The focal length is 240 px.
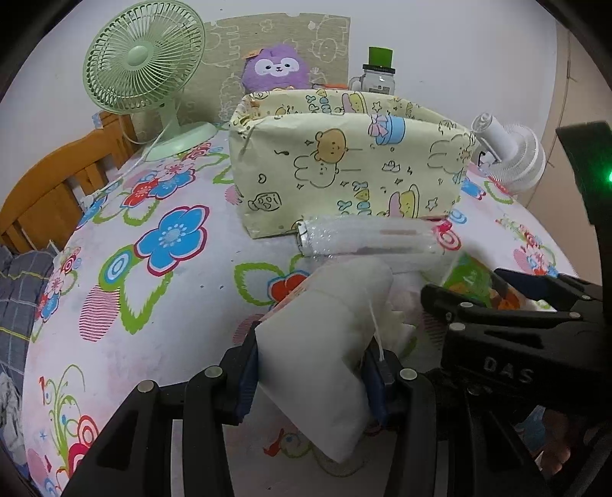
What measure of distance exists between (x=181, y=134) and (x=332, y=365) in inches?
19.41

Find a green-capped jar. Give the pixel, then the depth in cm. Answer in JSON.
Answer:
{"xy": [379, 75], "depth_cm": 35.2}

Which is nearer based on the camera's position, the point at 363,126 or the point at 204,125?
the point at 363,126

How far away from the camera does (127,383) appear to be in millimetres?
109

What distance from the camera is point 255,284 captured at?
0.16 meters

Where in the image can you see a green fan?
(144, 73)

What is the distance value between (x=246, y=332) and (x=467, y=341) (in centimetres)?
12.0

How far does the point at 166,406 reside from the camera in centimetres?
6.1

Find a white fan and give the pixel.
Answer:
(513, 153)

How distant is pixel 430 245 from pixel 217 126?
515 millimetres

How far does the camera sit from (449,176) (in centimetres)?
16.7

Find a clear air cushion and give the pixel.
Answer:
(367,239)

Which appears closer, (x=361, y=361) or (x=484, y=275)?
(x=361, y=361)

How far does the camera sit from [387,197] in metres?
0.17

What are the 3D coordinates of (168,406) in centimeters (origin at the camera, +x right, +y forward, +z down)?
(-4.9, 6.1, 4.9)

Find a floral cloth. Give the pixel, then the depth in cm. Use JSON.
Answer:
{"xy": [161, 306], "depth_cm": 14.9}

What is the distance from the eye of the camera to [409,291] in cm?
15.7

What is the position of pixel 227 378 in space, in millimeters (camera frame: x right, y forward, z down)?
(-29, 73, 39)

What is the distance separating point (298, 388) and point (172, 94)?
17.57 inches

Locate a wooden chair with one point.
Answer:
(57, 184)

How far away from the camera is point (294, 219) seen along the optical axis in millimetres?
176

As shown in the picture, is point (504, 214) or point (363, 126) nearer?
point (363, 126)

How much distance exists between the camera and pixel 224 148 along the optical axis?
13.42 inches
